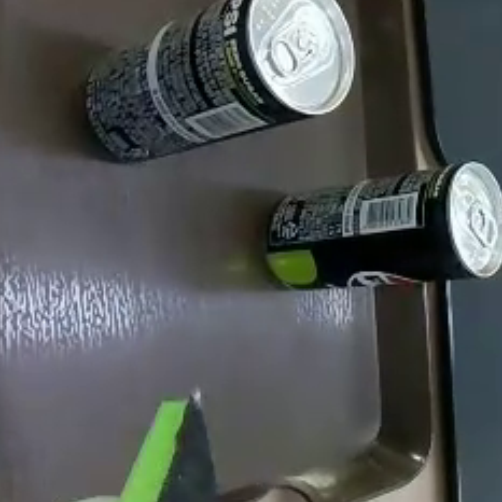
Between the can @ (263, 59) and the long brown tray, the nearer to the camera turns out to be the can.
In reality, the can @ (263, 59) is 4.5 centimeters wide.
